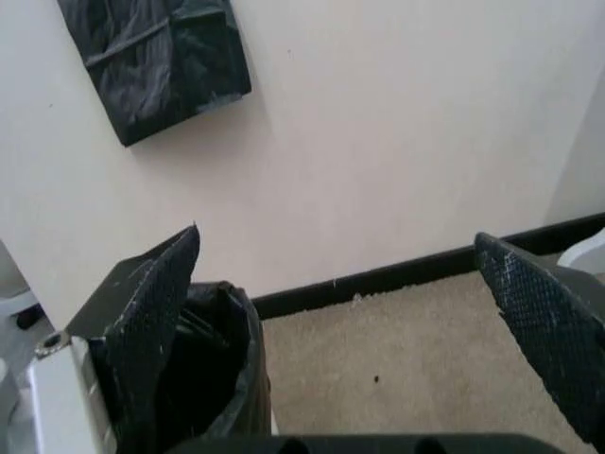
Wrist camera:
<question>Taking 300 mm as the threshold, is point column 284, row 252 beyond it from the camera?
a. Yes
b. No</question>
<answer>a.</answer>
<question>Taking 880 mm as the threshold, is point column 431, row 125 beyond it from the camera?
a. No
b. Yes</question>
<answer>a.</answer>
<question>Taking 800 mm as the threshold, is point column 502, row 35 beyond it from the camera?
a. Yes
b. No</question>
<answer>b.</answer>
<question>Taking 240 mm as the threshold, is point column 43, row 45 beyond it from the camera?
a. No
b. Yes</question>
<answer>b.</answer>
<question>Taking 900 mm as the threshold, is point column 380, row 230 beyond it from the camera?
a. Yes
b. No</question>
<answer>b.</answer>
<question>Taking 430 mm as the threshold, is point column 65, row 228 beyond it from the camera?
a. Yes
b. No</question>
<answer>a.</answer>
